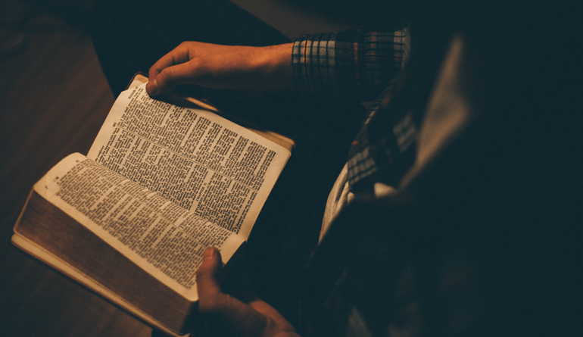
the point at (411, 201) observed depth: 0.224m
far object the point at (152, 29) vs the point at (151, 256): the point at (152, 29)
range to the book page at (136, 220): 0.316m
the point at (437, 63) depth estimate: 0.213m
